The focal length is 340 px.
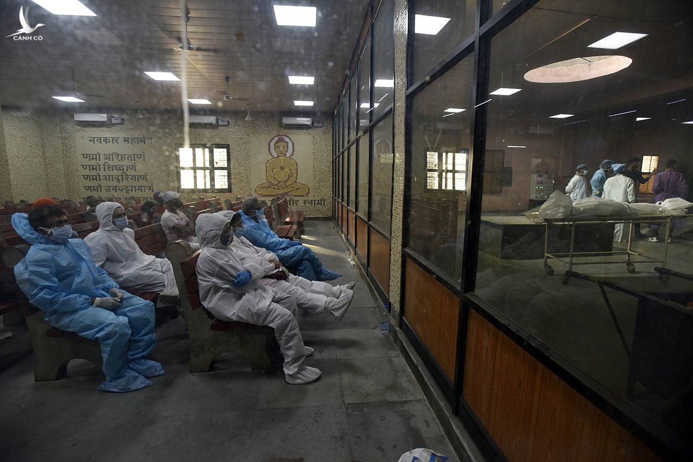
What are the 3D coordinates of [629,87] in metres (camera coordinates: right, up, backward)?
(1.24, 0.63, -1.49)

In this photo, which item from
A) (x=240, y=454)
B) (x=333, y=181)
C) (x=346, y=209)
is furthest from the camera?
(x=333, y=181)

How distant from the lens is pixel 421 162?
3.45m

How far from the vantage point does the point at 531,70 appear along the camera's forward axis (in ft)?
8.93

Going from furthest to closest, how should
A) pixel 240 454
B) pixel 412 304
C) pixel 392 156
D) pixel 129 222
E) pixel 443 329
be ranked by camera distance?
pixel 129 222 → pixel 392 156 → pixel 412 304 → pixel 443 329 → pixel 240 454

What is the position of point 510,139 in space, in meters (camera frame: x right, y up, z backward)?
(1.23, 0.69, -2.55)

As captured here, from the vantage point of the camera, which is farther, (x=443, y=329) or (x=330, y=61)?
(x=330, y=61)

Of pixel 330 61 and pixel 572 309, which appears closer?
pixel 572 309

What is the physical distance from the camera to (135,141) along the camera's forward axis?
1303 centimetres

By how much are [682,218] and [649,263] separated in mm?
460

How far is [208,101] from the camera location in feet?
38.2

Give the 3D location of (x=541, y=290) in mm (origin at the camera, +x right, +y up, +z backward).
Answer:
(1362, -414, -2373)

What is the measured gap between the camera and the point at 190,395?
2.59 m

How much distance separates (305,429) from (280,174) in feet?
38.9

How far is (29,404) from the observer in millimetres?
2486

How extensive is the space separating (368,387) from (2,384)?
2922 millimetres

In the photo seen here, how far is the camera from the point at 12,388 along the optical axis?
2.67 meters

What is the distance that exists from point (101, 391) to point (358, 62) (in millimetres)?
6015

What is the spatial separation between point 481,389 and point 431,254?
4.43 ft

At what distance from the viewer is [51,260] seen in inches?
100

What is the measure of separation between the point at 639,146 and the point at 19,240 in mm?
5422

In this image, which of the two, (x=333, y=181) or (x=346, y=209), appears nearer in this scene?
(x=346, y=209)

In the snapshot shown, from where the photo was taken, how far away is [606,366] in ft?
5.02
